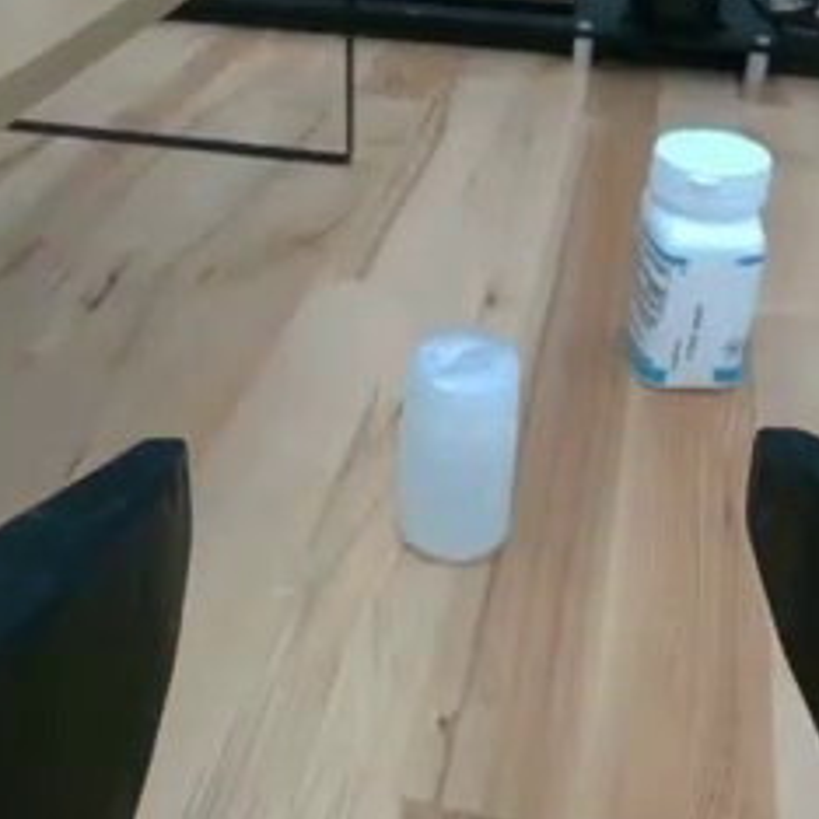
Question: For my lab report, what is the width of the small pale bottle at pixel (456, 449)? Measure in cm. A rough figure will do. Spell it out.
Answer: three centimetres

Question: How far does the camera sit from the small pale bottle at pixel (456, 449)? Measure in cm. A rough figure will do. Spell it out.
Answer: thirty-one centimetres

